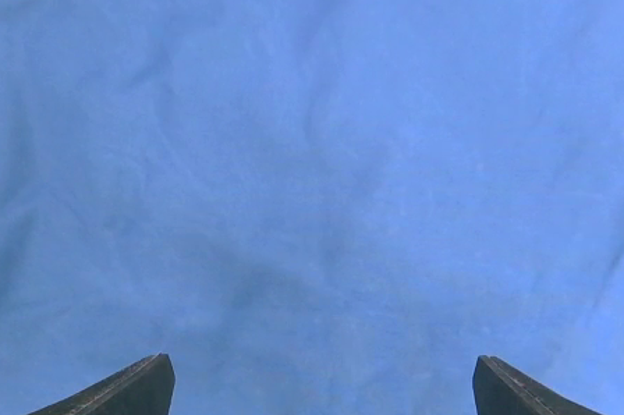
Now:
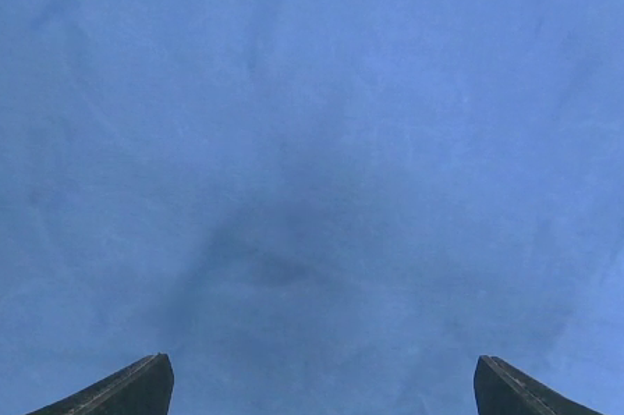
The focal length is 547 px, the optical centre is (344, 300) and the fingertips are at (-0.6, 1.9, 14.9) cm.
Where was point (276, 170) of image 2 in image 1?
[320, 213]
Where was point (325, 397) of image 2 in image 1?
[345, 413]
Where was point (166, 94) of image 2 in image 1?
[234, 145]
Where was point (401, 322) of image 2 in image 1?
[416, 350]
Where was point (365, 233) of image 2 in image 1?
[390, 271]
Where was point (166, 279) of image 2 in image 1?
[217, 299]
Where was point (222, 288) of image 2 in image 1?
[264, 310]
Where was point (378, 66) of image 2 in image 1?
[410, 135]
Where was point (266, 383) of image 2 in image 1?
[294, 398]
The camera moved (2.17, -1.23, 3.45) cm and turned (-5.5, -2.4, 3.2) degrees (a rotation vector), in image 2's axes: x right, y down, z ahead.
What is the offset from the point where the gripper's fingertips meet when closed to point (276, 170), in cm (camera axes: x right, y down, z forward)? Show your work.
In image 1: (320, 213)
Lens distortion: small
Corrected for the turn = (320, 213) rotated by (5.5, 2.4, -3.2) degrees = (336, 159)
Shift in x = 336 − 276 = 60 px
Pixels from centre = 336 − 344 = -8 px
Depth = (focal length × move right − pixels from centre × move ahead) / shift = (547 × 2.17 − (-8) × 3.45) / 60 = (1186.99 − (-27.6)) / 60 = 1214.59 / 60 = 20.2 cm
Right of the camera = (x − centre x) × depth / focal length = (276 − 344) × 20.2 / 547 = -2.5 cm
Down from the camera = (y − centre y) × depth / focal length = (170 − 300) × 20.2 / 547 = -4.8 cm
From the fingertips = (right, down, depth) − fingertips = (-2.5, -4.8, 20.2) − (-0.6, 1.9, 14.9) = (-1.9, -6.7, 5.3) cm
Between the fingers? no
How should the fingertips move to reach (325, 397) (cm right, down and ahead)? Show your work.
In image 1: (345, 413)
Lens distortion: small
Corrected for the turn = (345, 413) rotated by (5.5, 2.4, -3.2) degrees = (373, 358)
Shift in x = 373 − 325 = 48 px
Pixels from centre = 373 − 344 = 29 px
Depth = (focal length × move right − pixels from centre × move ahead) / shift = (547 × 2.17 − 29 × 3.45) / 48 = (1186.99 − 100.05) / 48 = 1086.94 / 48 = 22.6 cm
Right of the camera = (x − centre x) × depth / focal length = (325 − 344) × 22.6 / 547 = -0.8 cm
Down from the camera = (y − centre y) × depth / focal length = (397 − 300) × 22.6 / 547 = 4.0 cm
From the fingertips = (right, down, depth) − fingertips = (-0.8, 4.0, 22.6) − (-0.6, 1.9, 14.9) = (-0.2, 2.1, 7.7) cm
Between the fingers? no
